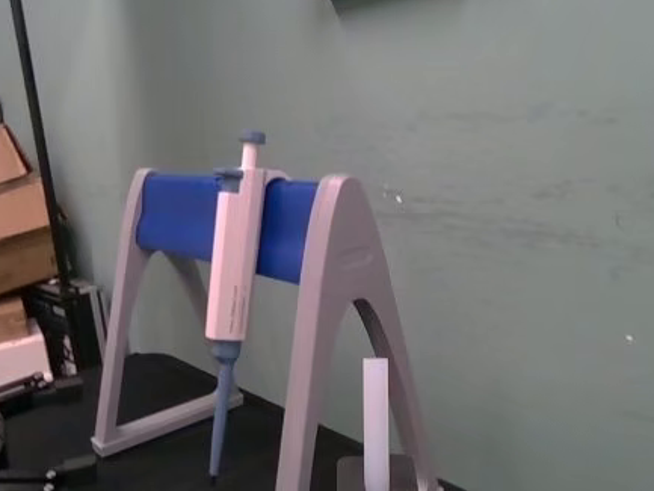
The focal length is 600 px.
Prompt: Is pixel column 277, row 313 or pixel column 200, row 461 the nearer one?
Response: Looks like pixel column 200, row 461.

Prompt: Is pixel column 402, row 364 or pixel column 334, row 247 the nearer one?
Response: Looks like pixel column 334, row 247.

Prompt: Is pixel column 500, row 201 or pixel column 304, row 240 the nearer one?
Response: Looks like pixel column 304, row 240.

Prompt: Estimate the camera's range to pixel column 272, row 180. Give it in inches.
Response: Pixel column 272, row 180 sits about 16.6 inches away.

